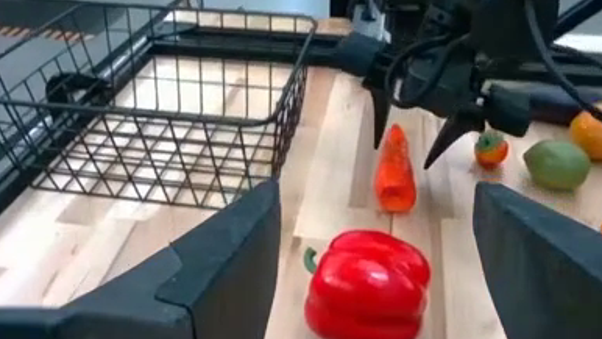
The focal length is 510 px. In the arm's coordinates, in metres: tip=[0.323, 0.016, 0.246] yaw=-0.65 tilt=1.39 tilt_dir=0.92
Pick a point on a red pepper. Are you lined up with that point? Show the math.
Red pepper: pixel (365, 303)
Where the gripper would land if lowered straight down: below the picture
Gap right in the picture ~ 0.015 m
Gap up in the picture ~ 0.133 m
Picture right, in the arm's axes = (cos(yaw), sin(yaw)) = (cos(-0.65), sin(-0.65)) = (0.796, -0.605)
Picture up, in the arm's axes = (-sin(yaw), cos(yaw)) = (0.605, 0.796)
Move = gap right * picture right + gap up * picture up = 0.015 * (0.796, -0.605) + 0.133 * (0.605, 0.796) = (0.092, 0.097) m
Goal = tip + move = (0.323, 0.016) + (0.092, 0.097) = (0.415, 0.113) m
Distance to move = sqrt(0.092**2 + 0.097**2) = 0.134 m
Lined up (within 0.02 m)? 0.134 >= 0.02, so no
